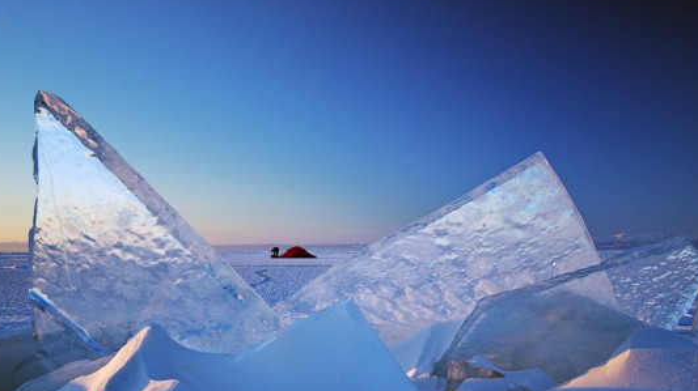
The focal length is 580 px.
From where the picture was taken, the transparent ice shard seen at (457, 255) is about 267 cm away.
